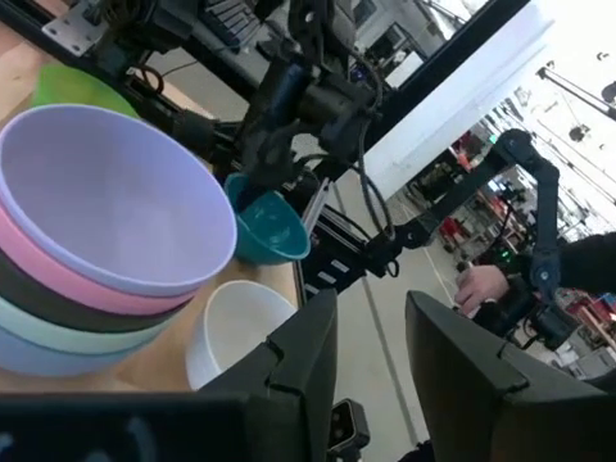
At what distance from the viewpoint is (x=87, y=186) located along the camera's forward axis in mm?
312

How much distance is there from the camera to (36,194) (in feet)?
0.926

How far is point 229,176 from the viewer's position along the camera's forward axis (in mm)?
517

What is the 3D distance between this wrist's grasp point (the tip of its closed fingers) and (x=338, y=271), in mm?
772

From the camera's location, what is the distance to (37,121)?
25.3 cm

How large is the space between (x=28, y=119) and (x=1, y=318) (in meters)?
0.112

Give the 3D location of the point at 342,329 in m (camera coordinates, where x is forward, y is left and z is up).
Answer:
(2.424, -0.202, -0.575)

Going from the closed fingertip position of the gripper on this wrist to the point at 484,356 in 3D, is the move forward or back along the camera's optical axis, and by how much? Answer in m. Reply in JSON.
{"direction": "back", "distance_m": 0.041}

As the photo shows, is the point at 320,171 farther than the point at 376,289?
No

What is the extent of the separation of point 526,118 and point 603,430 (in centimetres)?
544.2

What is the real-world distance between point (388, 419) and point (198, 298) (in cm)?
201.5

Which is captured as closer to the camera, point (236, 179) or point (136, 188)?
point (136, 188)

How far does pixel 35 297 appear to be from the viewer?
0.231m

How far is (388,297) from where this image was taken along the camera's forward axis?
3255 mm

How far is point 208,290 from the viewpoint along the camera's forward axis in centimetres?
48.9

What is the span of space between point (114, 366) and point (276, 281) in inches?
11.21

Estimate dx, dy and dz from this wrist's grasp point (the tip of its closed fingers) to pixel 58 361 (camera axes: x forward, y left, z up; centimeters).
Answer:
(15.2, 16.9, -5.9)

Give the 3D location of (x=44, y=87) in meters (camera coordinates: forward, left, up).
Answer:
(0.496, 0.303, 0.165)

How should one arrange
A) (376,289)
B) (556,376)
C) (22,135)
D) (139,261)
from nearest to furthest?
(556,376)
(22,135)
(139,261)
(376,289)

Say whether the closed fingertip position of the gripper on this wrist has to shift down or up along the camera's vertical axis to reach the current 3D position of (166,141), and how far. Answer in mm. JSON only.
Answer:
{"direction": "up", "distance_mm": 87}

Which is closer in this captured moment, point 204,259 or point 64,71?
point 204,259

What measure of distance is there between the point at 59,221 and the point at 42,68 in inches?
12.88

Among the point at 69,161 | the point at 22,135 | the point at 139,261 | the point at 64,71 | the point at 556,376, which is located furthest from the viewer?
the point at 64,71

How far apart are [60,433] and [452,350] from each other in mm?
58

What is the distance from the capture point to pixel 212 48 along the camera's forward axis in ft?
3.111

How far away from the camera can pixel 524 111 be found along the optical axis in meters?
4.683

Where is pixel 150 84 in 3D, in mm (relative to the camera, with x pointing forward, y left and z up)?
(695, 255, 239)
